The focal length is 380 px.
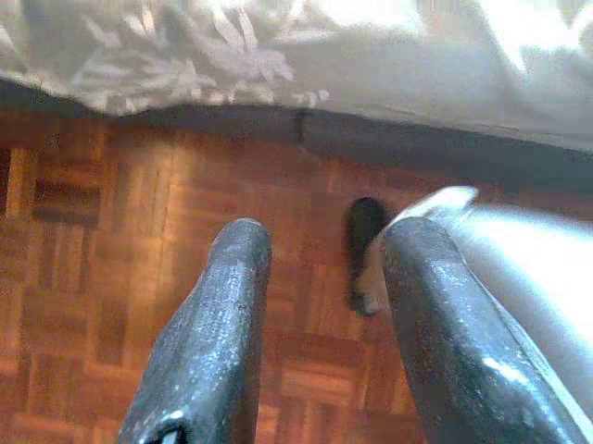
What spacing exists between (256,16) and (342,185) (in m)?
0.444

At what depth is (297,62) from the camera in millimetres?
311

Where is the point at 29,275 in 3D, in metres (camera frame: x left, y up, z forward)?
(0.556, -0.115, 0.766)

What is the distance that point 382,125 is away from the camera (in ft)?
1.382

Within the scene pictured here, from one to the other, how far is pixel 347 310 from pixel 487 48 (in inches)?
21.21

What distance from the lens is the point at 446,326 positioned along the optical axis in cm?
6.2

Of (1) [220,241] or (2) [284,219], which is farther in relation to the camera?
(2) [284,219]

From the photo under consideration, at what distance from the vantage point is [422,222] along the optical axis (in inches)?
3.69

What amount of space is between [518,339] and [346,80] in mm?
306

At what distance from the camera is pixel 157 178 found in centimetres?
71.7

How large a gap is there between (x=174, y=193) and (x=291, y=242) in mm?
242

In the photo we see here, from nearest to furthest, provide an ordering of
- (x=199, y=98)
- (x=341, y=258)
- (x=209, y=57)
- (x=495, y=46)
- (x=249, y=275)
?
(x=249, y=275) → (x=495, y=46) → (x=209, y=57) → (x=199, y=98) → (x=341, y=258)

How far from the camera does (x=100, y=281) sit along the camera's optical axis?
750 mm

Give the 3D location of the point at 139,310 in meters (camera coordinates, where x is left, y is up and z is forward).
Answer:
(0.320, -0.182, 0.747)

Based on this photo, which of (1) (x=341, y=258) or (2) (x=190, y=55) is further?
(1) (x=341, y=258)

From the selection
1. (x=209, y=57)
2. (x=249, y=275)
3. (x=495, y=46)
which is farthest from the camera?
(x=209, y=57)

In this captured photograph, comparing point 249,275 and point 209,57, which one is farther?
point 209,57

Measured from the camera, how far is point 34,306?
0.771 m

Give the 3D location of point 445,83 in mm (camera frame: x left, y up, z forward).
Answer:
(-117, 110, 301)

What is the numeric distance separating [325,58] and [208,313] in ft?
0.910

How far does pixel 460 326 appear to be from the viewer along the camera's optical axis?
0.197ft

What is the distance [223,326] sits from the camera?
0.060 meters

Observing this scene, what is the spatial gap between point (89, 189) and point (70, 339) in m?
0.315
